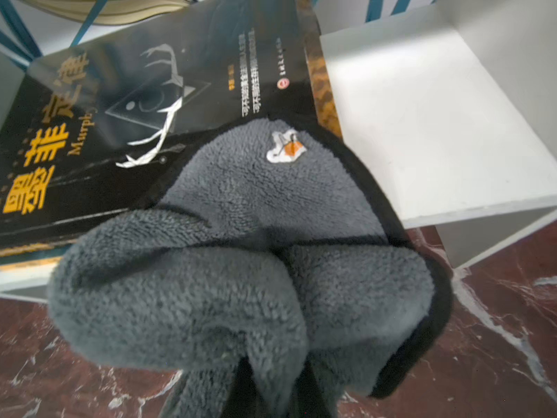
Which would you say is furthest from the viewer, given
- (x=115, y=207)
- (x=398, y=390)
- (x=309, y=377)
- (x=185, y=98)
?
(x=398, y=390)

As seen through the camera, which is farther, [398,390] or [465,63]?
[398,390]

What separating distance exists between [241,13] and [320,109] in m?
0.10

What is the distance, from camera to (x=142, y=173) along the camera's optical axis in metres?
0.11

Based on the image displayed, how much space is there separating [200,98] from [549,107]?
6.46 inches

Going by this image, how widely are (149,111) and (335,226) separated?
12.0cm

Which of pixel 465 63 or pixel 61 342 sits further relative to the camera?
pixel 61 342

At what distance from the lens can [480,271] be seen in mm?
198

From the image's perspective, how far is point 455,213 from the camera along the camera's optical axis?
103 mm

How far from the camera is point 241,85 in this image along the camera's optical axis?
12.5 centimetres

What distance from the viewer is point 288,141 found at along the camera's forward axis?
8.7 cm

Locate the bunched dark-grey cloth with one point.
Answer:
(237, 271)

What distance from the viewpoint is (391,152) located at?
12.0 centimetres

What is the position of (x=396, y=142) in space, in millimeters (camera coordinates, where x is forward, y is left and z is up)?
(122, -62, 32)

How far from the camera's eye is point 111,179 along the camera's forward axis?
0.12 m

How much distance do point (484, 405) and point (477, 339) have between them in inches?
1.53

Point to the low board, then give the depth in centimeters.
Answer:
(436, 126), 12.3 centimeters

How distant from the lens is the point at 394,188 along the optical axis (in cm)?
11.1

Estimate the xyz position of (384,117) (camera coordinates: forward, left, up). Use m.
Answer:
(0.131, -0.059, 0.048)
